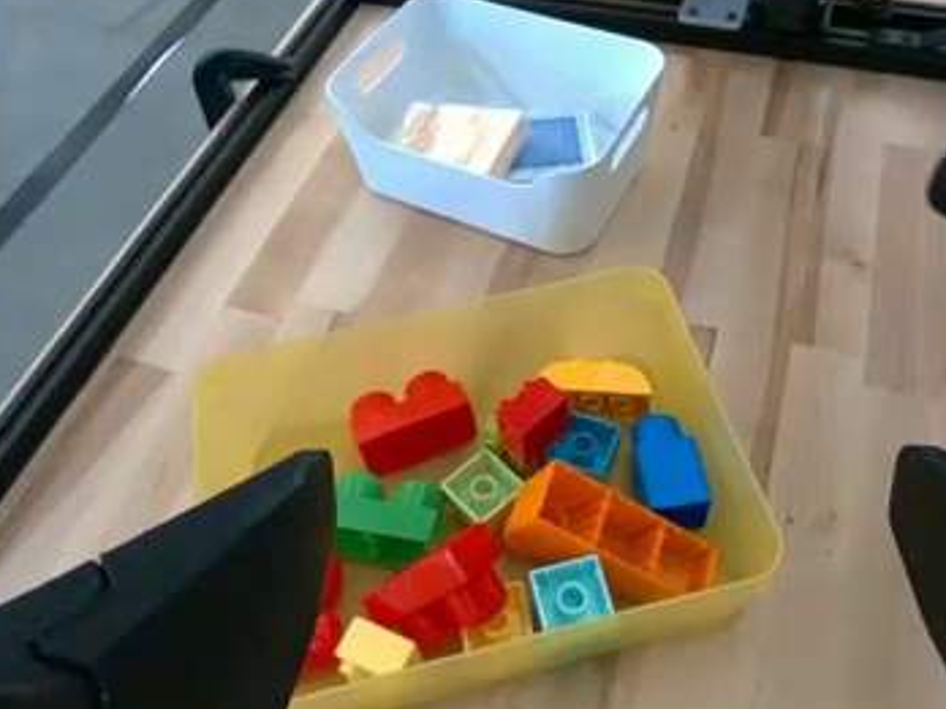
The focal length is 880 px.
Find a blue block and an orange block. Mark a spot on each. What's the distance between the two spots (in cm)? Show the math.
Blue block: pixel (675, 493), depth ~ 43.4 cm
Orange block: pixel (577, 520), depth ~ 41.5 cm
Gap across the image ~ 5.0 cm
Depth gap = 43.4 - 41.5 = 1.9 cm
Total distance = sqrt(gap across the image**2 + depth gap**2) = sqrt(5.0**2 + 1.9**2) = 5.3 cm
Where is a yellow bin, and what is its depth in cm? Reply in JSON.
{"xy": [275, 392], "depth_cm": 48.2}
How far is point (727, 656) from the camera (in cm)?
41.9
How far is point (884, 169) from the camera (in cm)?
62.1
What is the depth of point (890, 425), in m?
0.494
